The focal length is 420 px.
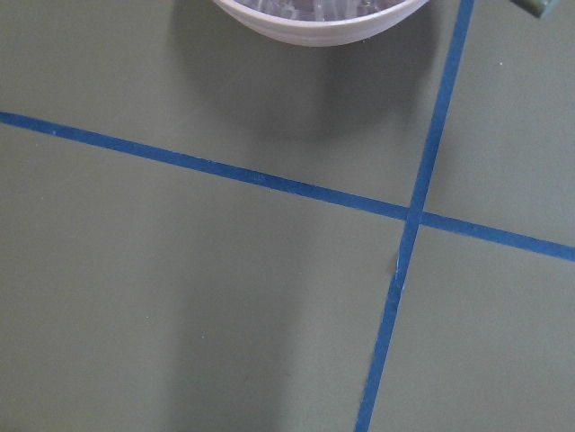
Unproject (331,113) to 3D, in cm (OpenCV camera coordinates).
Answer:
(3.2, -7.7, 31.7)

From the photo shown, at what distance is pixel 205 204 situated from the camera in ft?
1.057

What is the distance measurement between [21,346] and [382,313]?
0.936ft

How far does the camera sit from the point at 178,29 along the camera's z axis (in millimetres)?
326

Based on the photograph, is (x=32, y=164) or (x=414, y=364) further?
(x=32, y=164)

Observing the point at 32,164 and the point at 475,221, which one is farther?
the point at 32,164

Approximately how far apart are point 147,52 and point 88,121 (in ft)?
0.237

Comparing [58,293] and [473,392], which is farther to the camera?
[58,293]

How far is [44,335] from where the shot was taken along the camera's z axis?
12.93 inches

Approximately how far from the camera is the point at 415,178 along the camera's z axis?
313mm

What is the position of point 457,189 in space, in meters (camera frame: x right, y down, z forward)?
(0.126, -0.019, 0.311)

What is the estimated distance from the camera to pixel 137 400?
0.323 m

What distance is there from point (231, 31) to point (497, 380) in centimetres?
33.1

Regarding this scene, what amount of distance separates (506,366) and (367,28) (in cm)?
25.7

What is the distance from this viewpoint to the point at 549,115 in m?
0.308

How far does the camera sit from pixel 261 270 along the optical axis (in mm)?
319

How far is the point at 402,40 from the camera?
1.034ft

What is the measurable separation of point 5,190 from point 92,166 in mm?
74

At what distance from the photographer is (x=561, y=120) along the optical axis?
12.09 inches

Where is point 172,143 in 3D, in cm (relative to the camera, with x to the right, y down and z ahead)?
(-9.0, -5.5, 32.5)

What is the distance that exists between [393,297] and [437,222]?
0.065 m
